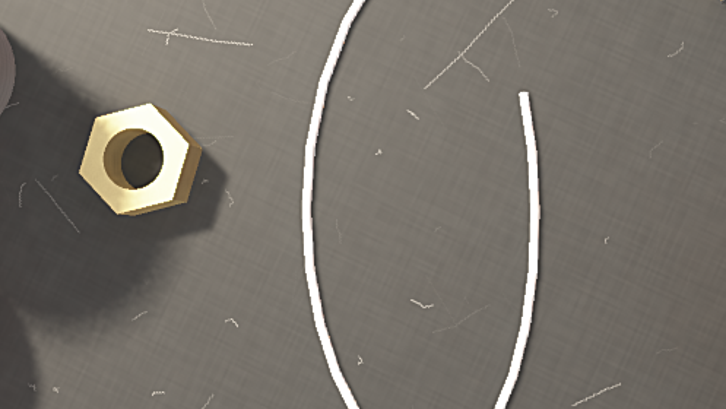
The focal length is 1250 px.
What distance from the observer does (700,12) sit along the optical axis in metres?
0.483

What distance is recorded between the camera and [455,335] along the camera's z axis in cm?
49.2

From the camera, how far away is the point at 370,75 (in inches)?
19.73

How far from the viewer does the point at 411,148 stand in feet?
1.633

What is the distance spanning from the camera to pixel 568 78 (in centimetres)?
49.0

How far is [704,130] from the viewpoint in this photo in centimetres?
48.1

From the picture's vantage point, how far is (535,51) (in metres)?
0.492
